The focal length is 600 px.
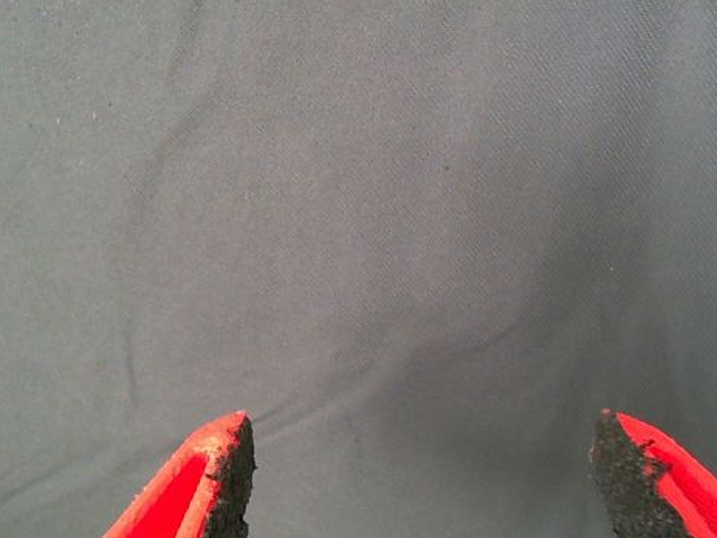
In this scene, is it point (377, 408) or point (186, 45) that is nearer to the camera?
point (186, 45)

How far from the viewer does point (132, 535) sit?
6.9 centimetres

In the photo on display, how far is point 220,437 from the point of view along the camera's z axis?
85 mm

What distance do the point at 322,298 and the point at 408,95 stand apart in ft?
0.21

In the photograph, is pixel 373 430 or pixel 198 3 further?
pixel 373 430

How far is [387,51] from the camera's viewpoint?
16.8cm

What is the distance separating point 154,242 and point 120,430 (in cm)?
6.8

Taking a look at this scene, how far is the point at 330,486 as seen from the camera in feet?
0.67

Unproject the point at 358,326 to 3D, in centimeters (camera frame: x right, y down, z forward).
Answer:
(0.0, 1.8, 18.8)

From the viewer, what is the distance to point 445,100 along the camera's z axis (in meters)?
0.17

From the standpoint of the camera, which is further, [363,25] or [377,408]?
[377,408]

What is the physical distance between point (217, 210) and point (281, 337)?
4.4 centimetres

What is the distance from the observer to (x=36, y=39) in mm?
174

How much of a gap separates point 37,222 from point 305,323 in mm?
89

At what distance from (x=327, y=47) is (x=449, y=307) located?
0.08m

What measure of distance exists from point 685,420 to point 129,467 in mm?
187

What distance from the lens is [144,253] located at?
0.615ft

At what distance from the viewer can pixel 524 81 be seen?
0.547ft

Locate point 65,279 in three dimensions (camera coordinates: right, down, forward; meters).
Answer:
(-0.093, 0.004, 0.192)

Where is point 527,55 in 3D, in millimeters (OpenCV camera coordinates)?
(46, -59, 165)

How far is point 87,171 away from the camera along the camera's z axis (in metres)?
0.18
